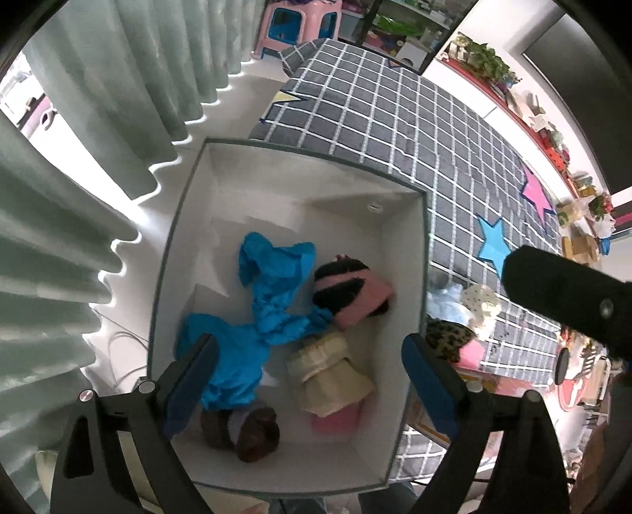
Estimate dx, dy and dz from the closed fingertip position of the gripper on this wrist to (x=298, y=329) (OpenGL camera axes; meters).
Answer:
(-0.010, -0.017, -0.078)

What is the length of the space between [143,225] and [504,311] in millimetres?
1070

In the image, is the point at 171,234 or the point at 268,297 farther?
the point at 268,297

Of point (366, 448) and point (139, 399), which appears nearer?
point (139, 399)

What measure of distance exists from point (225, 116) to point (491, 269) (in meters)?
1.089

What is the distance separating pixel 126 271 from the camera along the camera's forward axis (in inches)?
27.46

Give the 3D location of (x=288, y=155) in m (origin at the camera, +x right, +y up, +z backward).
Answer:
(-0.017, 0.094, -0.185)

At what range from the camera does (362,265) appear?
0.772 feet

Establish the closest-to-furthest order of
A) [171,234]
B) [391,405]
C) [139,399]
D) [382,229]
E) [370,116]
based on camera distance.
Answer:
[139,399], [171,234], [391,405], [382,229], [370,116]

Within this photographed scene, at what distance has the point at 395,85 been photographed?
347 millimetres

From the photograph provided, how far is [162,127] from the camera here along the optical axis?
1.956 ft

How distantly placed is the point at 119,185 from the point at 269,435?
879mm

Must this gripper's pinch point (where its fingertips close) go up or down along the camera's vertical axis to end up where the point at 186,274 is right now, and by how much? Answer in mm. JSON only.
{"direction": "up", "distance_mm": 31}

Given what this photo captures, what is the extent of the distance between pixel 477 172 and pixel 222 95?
3.597 ft

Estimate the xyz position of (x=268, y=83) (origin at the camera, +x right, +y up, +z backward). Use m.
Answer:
(-0.208, 0.926, -0.931)

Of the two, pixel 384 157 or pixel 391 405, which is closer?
pixel 391 405

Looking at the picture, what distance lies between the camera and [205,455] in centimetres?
16.3

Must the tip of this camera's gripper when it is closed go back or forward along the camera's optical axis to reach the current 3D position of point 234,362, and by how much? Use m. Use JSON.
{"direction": "forward", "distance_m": 0.049}

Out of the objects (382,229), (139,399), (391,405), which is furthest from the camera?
(382,229)

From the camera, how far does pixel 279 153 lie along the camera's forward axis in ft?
0.595

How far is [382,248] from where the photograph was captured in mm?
274

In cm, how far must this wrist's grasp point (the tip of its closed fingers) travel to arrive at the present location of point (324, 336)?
9.7

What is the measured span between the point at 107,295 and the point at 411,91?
1.074 meters

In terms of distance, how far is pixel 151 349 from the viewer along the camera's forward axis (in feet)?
0.437

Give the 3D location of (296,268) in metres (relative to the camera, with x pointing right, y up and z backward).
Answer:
(-0.012, 0.001, -0.208)

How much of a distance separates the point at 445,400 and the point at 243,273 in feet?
0.640

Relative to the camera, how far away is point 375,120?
31.8cm
